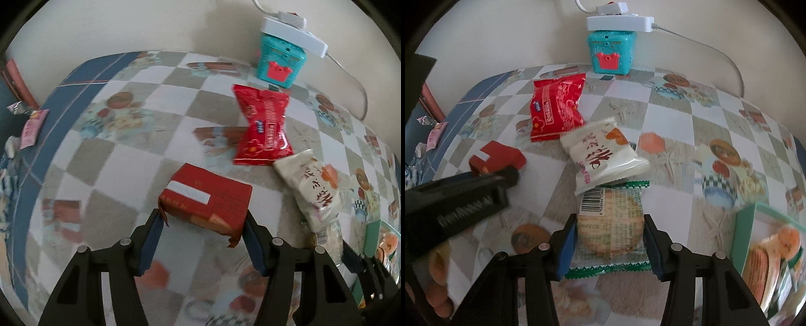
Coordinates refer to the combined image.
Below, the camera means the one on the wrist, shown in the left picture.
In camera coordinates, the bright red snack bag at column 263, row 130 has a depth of 0.131 m.
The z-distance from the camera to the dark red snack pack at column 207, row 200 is 0.106 m.
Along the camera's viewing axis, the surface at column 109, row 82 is 0.225 m out.
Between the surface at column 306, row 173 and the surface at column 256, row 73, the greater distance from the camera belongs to the surface at column 256, row 73.
